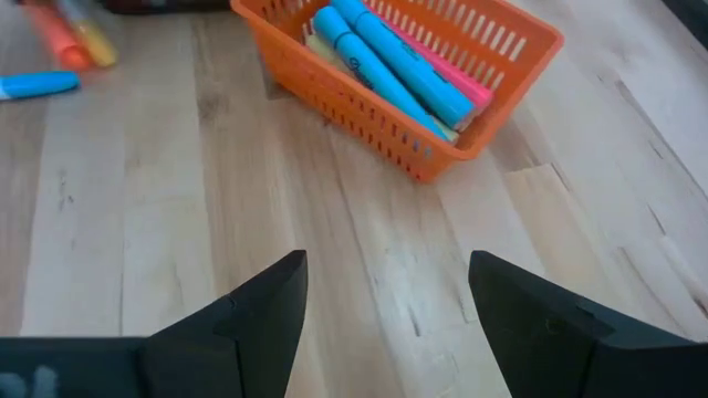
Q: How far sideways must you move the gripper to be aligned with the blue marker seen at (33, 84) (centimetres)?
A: 20 centimeters left.
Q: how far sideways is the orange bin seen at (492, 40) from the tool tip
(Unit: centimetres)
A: I'd say 7 centimeters right.
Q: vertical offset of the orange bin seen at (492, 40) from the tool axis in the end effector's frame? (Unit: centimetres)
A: Move the gripper 7 centimeters up.
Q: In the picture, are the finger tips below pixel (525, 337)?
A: No.
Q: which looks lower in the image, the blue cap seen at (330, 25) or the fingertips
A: In the image, the fingertips appear lower than the blue cap seen at (330, 25).
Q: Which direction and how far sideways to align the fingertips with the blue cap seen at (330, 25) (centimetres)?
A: It comes to 3 centimeters left.
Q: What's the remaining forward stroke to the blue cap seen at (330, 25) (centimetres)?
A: 15 centimeters ahead.
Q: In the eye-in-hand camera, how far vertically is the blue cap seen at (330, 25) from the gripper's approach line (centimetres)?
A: Moving 8 centimeters up aligns it.
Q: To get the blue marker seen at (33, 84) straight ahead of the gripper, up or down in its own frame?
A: You'd move up.
